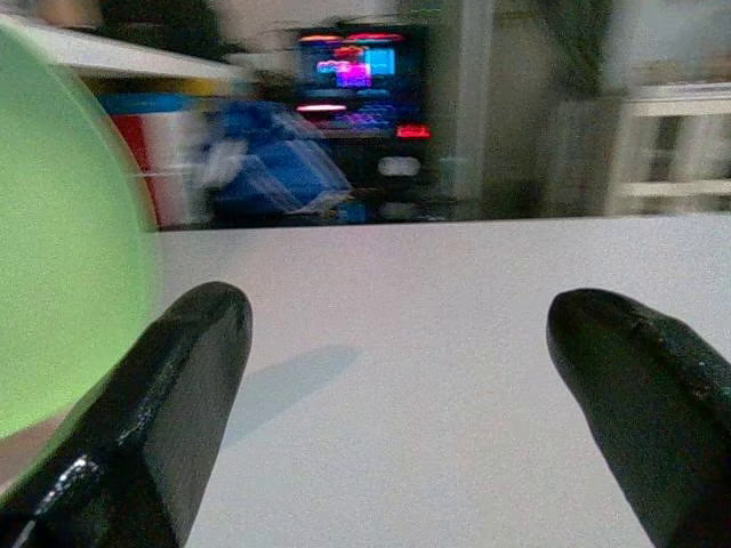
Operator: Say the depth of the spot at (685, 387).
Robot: 6.5 cm
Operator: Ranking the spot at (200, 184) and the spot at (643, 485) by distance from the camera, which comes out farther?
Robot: the spot at (200, 184)
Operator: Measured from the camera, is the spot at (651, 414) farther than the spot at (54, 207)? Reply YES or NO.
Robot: NO
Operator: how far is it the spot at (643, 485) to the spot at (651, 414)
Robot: 1.3 cm
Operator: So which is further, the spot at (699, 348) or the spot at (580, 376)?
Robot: the spot at (580, 376)
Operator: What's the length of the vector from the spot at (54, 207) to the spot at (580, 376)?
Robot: 26.0 cm
